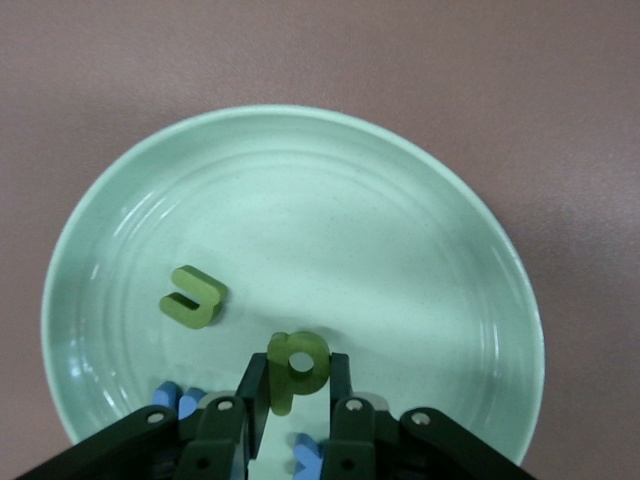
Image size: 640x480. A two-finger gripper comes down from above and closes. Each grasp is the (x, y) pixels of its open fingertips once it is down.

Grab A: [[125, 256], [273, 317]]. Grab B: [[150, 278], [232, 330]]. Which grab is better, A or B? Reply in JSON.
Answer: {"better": "B", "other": "blocked"}

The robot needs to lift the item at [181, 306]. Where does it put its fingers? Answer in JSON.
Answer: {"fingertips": [[149, 273], [241, 322]]}

